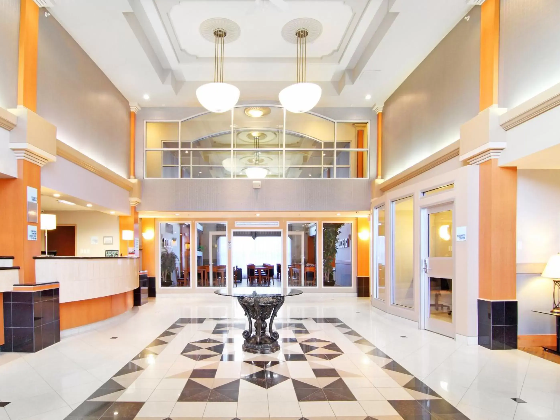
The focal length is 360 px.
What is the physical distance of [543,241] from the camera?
5.30m

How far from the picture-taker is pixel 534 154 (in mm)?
4543

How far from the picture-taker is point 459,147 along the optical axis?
19.5 ft

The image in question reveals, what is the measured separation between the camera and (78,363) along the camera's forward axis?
4365 millimetres

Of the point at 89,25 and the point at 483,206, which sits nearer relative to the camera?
the point at 483,206

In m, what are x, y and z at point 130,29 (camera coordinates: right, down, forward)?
(-2.69, -3.25, 6.43)

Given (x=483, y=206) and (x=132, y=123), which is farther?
(x=132, y=123)

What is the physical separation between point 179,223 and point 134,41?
573 cm

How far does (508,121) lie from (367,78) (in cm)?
406

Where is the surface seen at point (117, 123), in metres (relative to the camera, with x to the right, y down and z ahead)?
(-4.05, -2.16, 8.90)

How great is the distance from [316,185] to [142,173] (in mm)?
4821

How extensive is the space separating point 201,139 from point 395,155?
5.24 meters

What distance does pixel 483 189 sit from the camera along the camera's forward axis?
534 centimetres

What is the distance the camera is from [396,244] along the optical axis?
8.01 m

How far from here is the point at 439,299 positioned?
628cm

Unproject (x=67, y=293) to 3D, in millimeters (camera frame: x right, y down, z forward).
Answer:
(-3381, 1326, 5652)

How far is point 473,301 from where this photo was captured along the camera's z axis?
5346 millimetres

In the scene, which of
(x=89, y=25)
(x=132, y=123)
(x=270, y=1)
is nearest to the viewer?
(x=270, y=1)

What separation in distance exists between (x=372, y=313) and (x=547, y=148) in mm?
5125

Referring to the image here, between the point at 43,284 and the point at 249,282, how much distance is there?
6.95 metres

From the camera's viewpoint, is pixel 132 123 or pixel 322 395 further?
pixel 132 123

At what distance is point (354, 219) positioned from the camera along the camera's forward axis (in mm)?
11322

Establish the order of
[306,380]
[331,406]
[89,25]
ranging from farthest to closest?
1. [89,25]
2. [306,380]
3. [331,406]
